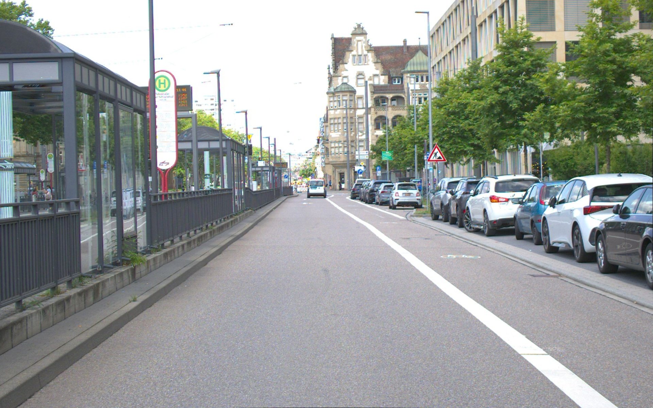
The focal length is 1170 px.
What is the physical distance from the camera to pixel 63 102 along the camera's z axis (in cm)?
1585

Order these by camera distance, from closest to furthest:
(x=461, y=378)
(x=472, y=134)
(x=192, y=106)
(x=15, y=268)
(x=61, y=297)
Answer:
(x=461, y=378) < (x=15, y=268) < (x=61, y=297) < (x=192, y=106) < (x=472, y=134)

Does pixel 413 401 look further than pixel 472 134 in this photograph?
No

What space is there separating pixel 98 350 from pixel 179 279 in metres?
6.65

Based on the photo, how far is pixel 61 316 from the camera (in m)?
11.0

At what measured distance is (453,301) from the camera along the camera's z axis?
15.0m

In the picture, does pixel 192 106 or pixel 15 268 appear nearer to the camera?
pixel 15 268

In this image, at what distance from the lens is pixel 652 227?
1506 centimetres

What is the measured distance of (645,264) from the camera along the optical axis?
59.5ft

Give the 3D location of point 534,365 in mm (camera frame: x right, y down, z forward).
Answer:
(1751, 1374, 9713)

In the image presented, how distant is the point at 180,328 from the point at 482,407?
4.96m

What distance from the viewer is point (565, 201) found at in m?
22.9

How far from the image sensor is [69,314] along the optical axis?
11.4 m

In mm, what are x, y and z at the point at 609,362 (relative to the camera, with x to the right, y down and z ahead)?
(2437, 1383, 9948)

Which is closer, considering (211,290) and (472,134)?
(211,290)

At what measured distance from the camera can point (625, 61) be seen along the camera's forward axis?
35908mm

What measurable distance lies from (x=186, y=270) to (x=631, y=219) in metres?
6.81

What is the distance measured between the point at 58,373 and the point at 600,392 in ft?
13.3

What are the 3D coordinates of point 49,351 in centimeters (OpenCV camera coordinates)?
(-228, 125, 969)

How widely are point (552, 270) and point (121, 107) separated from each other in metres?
8.49

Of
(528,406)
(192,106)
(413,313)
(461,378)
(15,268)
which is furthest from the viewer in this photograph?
(192,106)

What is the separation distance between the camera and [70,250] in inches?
478

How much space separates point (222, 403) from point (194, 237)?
16434 mm
